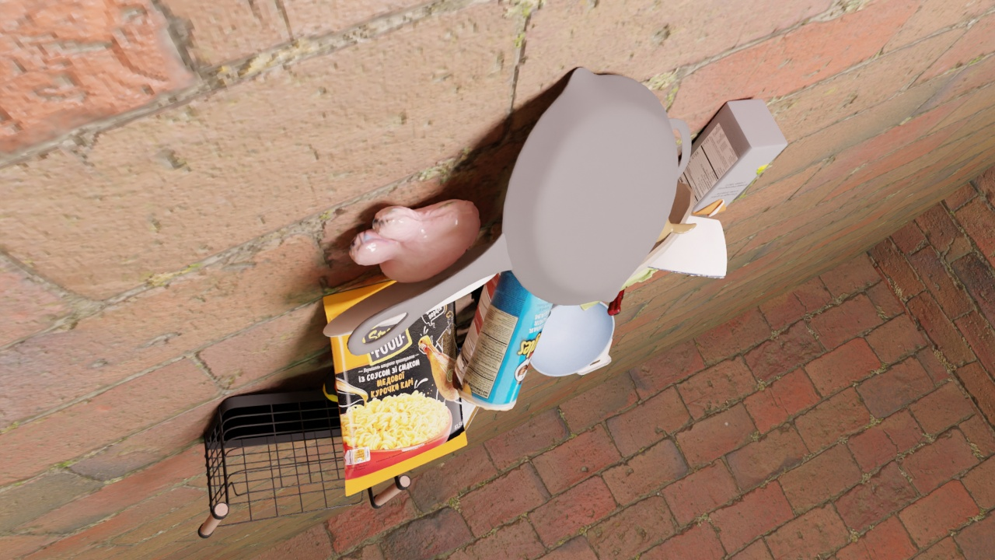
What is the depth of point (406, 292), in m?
0.638
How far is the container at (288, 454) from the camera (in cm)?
91.6
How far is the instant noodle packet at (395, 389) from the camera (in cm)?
77.3
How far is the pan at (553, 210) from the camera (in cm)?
55.8
